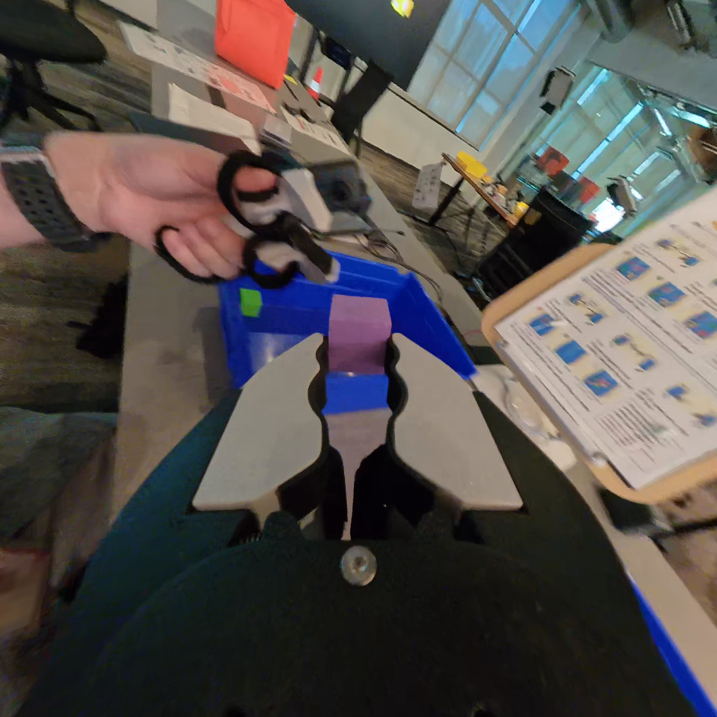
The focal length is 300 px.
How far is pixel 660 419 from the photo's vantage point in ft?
1.289

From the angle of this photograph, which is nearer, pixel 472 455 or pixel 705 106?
pixel 472 455

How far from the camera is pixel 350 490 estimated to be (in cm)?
32.7

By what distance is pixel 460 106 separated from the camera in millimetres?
4983

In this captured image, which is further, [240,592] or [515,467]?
[515,467]

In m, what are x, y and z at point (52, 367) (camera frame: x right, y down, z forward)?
(-0.919, 0.027, 0.902)

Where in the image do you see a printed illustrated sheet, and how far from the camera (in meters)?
(620, 349), 0.429 meters

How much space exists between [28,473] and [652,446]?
0.726m

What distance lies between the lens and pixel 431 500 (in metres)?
0.066

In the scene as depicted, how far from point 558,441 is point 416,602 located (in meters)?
0.666

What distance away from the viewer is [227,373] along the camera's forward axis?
1.124 feet

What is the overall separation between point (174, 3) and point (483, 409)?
8.493 feet

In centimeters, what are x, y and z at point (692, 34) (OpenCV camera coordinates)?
(390.0, -379.1, 351.6)

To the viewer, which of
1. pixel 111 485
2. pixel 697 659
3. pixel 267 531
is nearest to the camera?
pixel 267 531

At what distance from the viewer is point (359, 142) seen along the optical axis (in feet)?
10.594

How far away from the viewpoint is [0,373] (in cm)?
83.4

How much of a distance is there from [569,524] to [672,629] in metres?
0.646

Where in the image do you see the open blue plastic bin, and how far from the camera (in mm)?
(427,310), 475 mm

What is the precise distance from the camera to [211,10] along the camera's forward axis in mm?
3299
